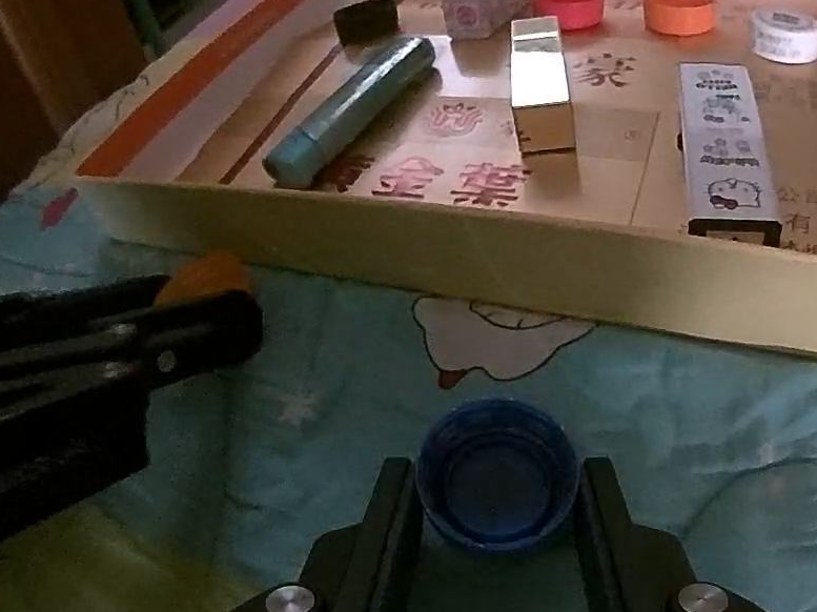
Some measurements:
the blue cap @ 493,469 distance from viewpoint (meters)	0.118
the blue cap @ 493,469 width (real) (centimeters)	2.9
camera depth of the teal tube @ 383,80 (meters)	0.223
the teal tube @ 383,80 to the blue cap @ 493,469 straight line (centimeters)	16.0
